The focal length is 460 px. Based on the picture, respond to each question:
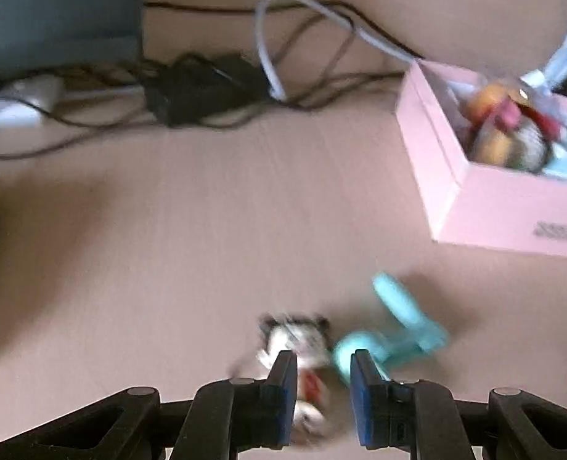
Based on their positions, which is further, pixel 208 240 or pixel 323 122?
pixel 323 122

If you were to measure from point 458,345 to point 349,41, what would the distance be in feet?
1.109

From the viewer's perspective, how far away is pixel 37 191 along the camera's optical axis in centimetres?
32.0

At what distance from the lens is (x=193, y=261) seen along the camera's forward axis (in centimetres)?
28.5

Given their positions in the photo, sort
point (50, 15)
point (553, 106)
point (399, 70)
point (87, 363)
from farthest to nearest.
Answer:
1. point (399, 70)
2. point (553, 106)
3. point (50, 15)
4. point (87, 363)

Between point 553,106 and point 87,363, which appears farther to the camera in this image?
point 553,106

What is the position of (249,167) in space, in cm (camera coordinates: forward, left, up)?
(36.4, 2.7, 4.9)

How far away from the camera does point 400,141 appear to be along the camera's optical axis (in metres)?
0.423

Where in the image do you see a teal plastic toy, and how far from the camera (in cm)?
(422, 336), 23.9 cm

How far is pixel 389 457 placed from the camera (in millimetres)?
199

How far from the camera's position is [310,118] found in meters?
0.434

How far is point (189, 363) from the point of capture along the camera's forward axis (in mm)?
230

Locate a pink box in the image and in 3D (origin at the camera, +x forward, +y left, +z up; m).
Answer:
(524, 206), at (0.288, -0.165, 0.018)

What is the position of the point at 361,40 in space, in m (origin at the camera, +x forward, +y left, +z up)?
(0.456, -0.079, 0.201)

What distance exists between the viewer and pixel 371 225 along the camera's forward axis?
32.7 cm

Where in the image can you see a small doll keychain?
(298, 343)

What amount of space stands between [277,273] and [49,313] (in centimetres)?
14.1

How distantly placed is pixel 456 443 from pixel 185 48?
0.449 m

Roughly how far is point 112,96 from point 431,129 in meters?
0.305

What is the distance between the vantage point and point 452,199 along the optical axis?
0.965 ft
